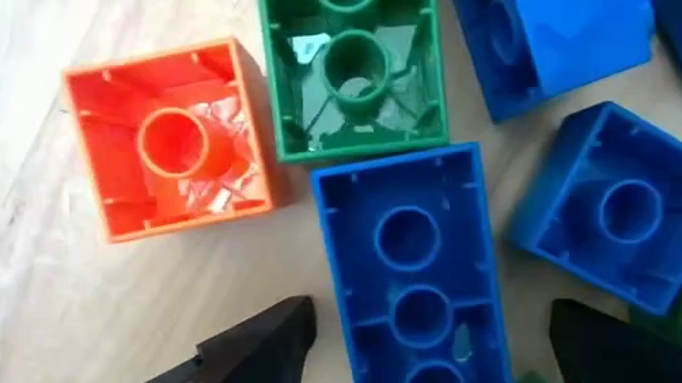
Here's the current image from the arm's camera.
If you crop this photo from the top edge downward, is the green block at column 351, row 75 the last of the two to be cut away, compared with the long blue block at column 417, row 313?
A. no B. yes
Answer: A. no
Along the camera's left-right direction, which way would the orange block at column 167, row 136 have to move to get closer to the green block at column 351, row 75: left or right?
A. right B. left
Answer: A. right
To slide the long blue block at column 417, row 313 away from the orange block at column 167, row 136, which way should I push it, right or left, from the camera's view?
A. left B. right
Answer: B. right
